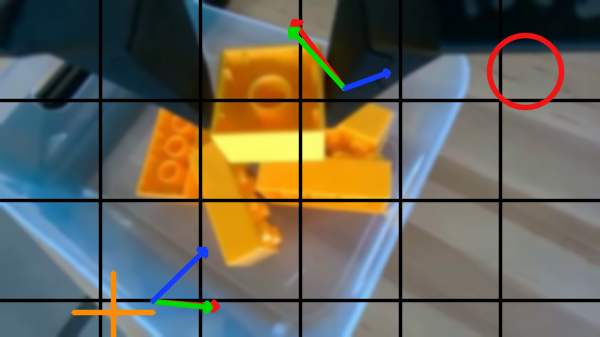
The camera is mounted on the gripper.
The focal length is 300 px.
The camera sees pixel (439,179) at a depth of 17.1 cm.
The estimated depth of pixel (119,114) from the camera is 22.0 cm.
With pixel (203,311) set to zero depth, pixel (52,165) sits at 4.1 cm.
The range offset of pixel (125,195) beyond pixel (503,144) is 3.8 cm.
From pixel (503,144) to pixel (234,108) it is 15.6 cm.
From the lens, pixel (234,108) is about 9.4 cm away.
